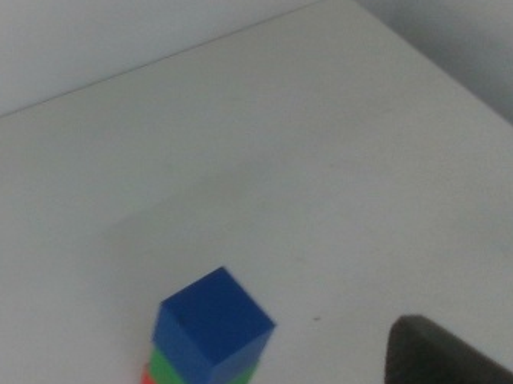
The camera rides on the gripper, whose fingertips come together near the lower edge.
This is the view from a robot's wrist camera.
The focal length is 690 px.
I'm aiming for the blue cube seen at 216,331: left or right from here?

right

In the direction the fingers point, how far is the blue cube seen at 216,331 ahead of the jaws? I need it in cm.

24.3

